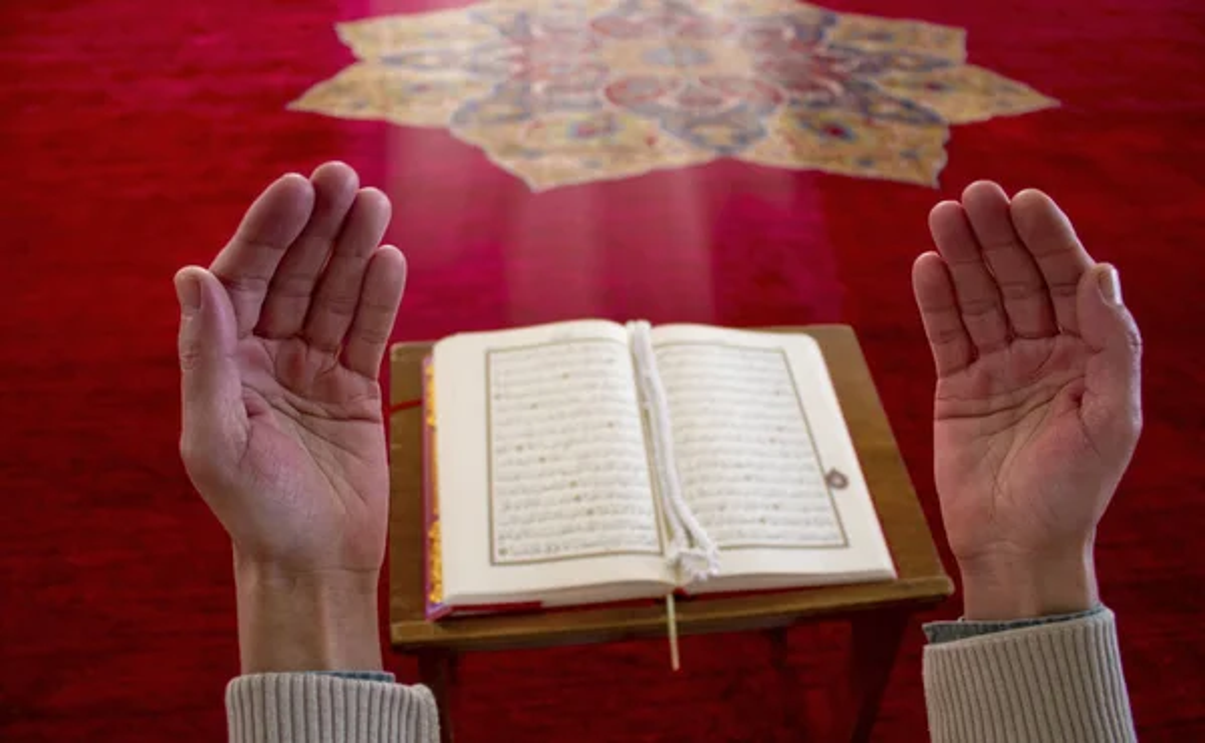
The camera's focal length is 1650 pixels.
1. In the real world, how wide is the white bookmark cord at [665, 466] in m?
0.012
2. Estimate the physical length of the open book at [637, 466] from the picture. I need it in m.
0.279
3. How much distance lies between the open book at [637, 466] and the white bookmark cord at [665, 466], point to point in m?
0.018
